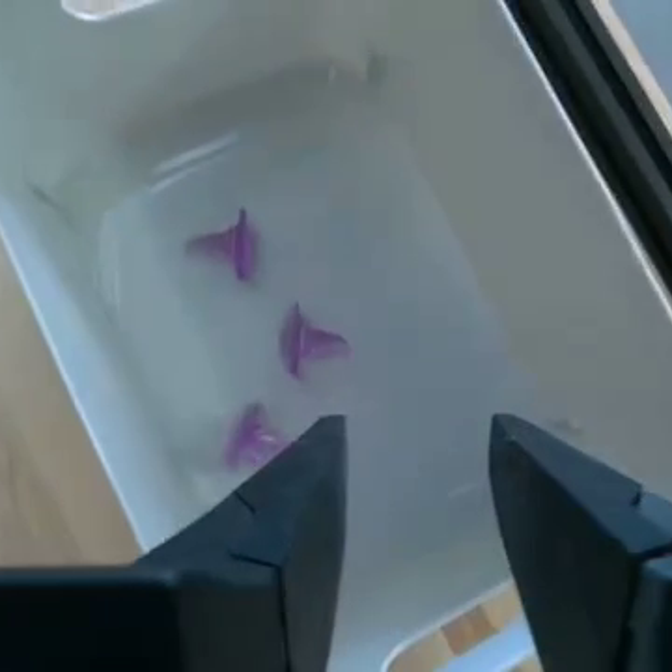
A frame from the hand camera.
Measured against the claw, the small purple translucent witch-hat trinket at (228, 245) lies left.
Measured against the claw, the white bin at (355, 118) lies left.
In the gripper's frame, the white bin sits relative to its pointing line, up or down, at 5.3 cm up.
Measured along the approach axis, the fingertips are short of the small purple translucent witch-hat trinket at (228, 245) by 11.3 cm.
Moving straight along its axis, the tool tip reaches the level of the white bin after 14.3 cm.
